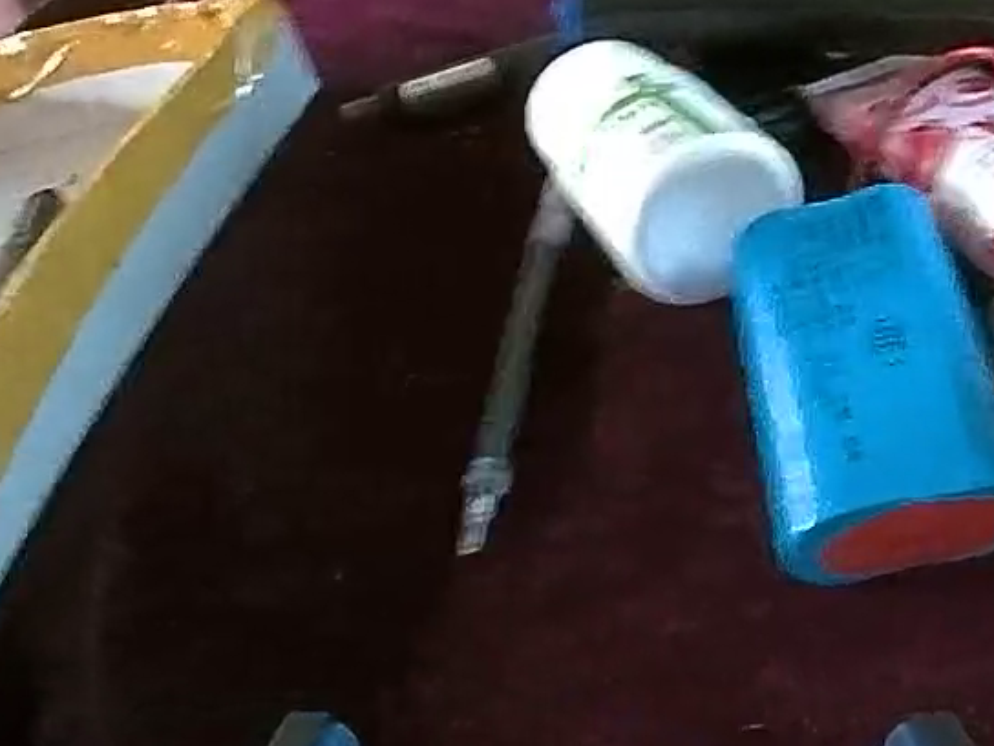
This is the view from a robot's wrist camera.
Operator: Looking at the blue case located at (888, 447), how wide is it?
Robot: 3.6 centimeters
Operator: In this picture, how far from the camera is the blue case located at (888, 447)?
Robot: 15.0 centimeters
